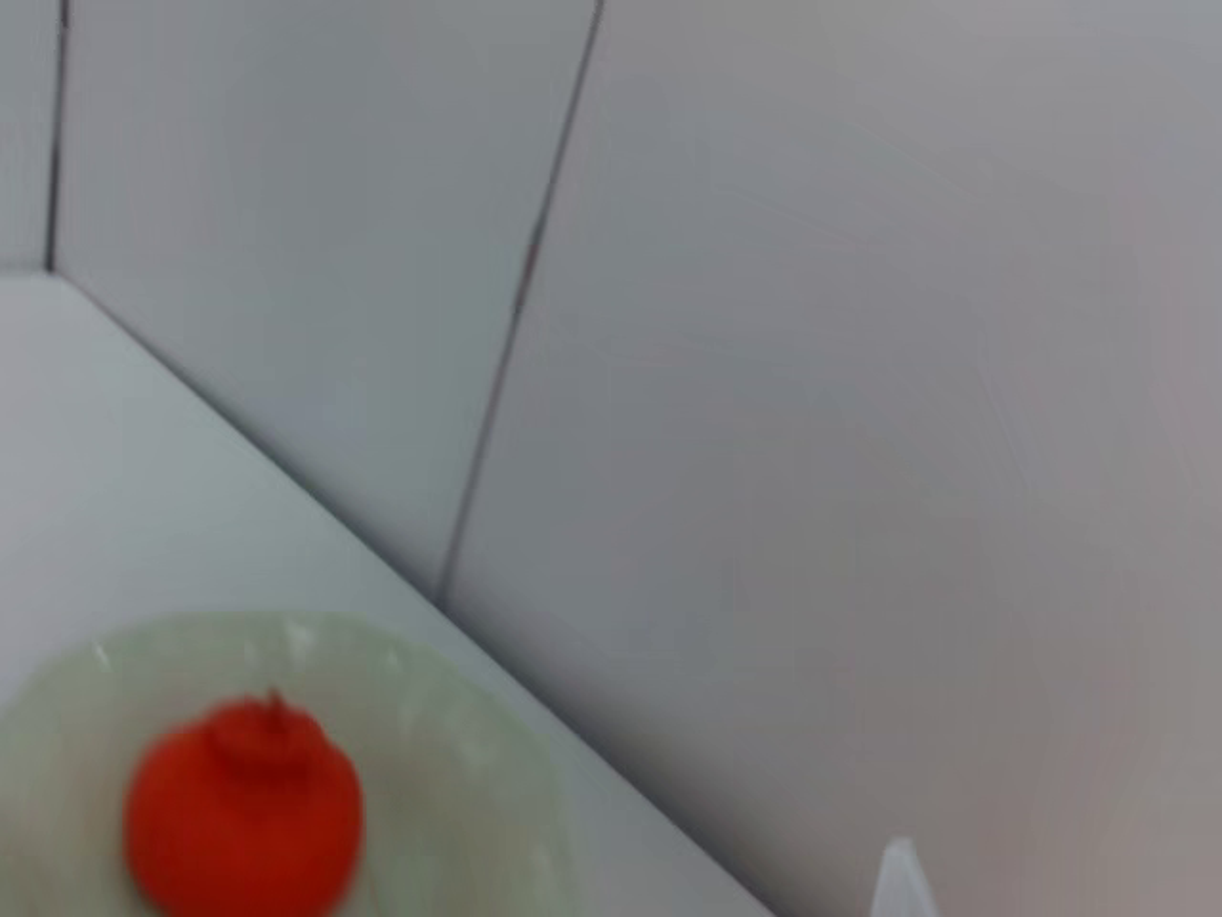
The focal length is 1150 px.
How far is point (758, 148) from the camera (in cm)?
46.8
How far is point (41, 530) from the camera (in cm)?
58.8
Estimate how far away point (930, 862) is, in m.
0.488
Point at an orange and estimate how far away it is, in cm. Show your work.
Pixel: (245, 812)
Endpoints: (125, 804), (361, 804)
Apparent size = 361 - 125 = 236 px
Real size: about 8.3 cm
Distance = focal length * real size / apparent size = 1150 * 8.3 / 236 = 40.4 cm
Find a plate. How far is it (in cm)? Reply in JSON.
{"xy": [461, 784], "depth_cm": 49.0}
